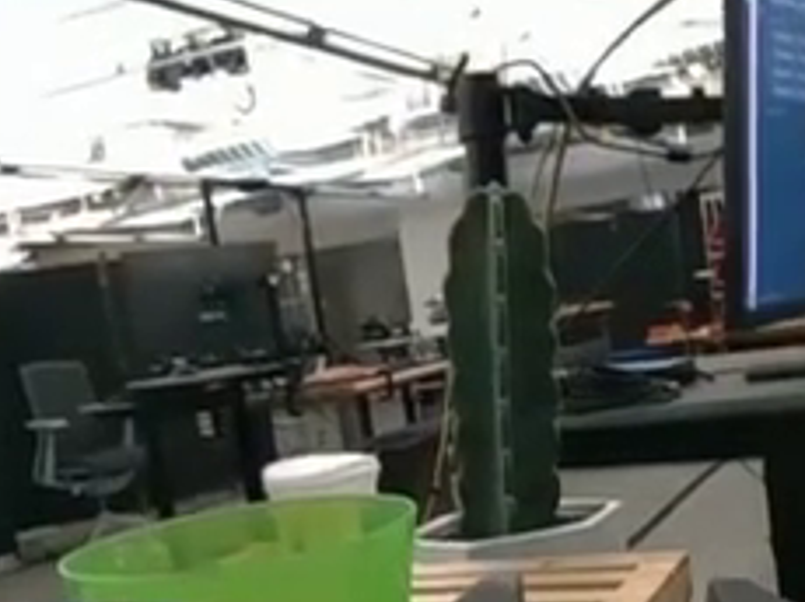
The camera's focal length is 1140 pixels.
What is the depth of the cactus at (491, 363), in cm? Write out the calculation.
Physical size ~ 6.4 cm
Edges: (451, 365), (553, 361)
Size in pixels = sqrt((553 - 451)**2 + (365 - 361)**2) = 102 px
Depth = focal length * physical size / size in pixels = 1140 * 6.4 / 102 = 71.5 cm
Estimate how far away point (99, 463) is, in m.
6.01
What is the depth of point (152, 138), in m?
5.61
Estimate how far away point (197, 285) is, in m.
5.22
